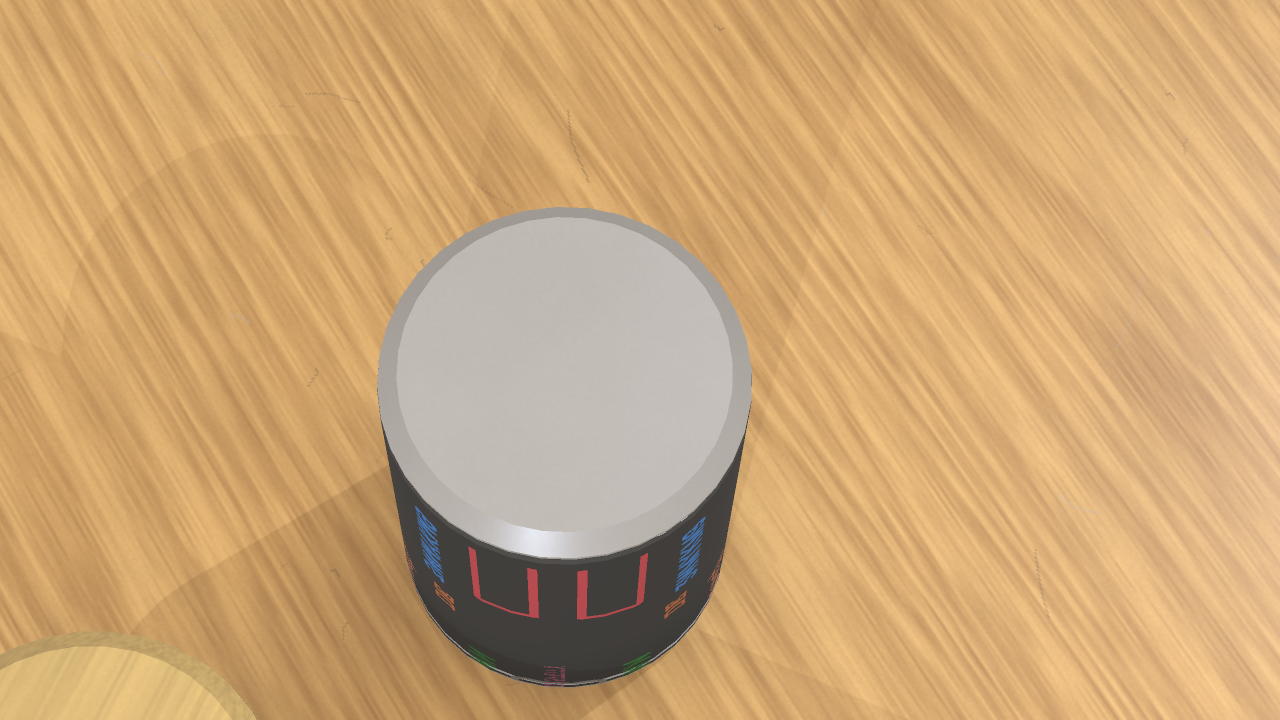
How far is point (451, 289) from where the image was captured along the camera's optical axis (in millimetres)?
547

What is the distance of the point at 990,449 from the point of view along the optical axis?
0.655 meters

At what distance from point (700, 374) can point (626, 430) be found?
1.9 centimetres

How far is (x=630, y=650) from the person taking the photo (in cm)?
60.8

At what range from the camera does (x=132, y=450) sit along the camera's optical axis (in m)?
0.649

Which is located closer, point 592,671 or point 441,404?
point 441,404

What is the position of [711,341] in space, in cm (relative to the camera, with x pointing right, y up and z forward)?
(1.4, 0.4, 54.5)

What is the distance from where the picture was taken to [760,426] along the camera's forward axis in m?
0.655

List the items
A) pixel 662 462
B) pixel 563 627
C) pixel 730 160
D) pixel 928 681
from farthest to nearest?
1. pixel 730 160
2. pixel 928 681
3. pixel 563 627
4. pixel 662 462

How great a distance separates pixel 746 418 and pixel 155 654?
12.3 centimetres

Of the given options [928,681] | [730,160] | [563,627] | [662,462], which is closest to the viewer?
[662,462]

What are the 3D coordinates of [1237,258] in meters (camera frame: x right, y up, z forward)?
(0.146, 0.025, 0.674)

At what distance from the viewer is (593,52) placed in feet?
2.262

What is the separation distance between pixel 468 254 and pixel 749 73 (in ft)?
0.524

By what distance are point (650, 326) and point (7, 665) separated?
0.457 ft

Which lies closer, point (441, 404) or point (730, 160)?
point (441, 404)

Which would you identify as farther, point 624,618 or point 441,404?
point 624,618

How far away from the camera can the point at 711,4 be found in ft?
2.280

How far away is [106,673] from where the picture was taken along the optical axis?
518mm

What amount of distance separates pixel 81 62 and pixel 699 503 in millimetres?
234

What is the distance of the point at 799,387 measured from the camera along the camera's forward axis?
0.659 meters

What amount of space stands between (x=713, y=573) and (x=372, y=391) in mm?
99

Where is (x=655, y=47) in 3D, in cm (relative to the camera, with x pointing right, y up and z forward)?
(0.4, 7.8, 69.0)
